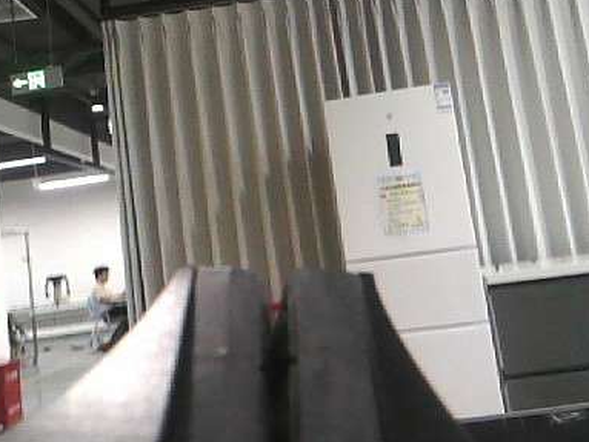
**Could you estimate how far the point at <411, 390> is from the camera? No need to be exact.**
0.1 m

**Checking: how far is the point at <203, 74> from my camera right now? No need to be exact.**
4.3 m

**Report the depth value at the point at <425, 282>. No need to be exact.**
3.4 m

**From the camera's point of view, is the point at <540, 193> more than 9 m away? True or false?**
False

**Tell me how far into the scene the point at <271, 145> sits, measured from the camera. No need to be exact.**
4.2 m

